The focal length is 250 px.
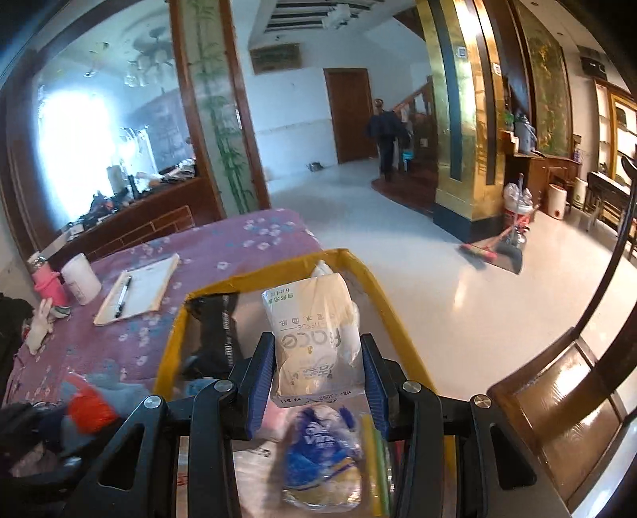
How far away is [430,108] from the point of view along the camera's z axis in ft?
8.090

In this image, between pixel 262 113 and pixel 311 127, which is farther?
pixel 311 127

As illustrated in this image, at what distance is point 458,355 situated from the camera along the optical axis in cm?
96.8

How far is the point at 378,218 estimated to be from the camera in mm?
2229

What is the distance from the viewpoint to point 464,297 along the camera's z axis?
124.1 cm

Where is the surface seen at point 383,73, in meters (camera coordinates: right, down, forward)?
(1.394, -4.024, 3.493)

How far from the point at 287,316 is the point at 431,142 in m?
3.378

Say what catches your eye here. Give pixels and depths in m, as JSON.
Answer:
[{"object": "cream tissue pack", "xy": [315, 339], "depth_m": 0.111}]

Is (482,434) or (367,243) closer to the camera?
(482,434)

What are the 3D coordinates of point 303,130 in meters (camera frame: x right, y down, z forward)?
(-0.183, -2.602, 3.876)

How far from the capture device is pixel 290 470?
11.9cm

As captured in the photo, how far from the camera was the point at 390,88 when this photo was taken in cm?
367.7

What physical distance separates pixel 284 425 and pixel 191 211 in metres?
1.140

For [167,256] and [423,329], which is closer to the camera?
[167,256]

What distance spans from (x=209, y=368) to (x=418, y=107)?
12.060 ft

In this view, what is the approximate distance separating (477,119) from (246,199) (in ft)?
5.305

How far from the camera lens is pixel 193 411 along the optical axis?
6.3 centimetres

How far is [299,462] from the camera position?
0.123 metres
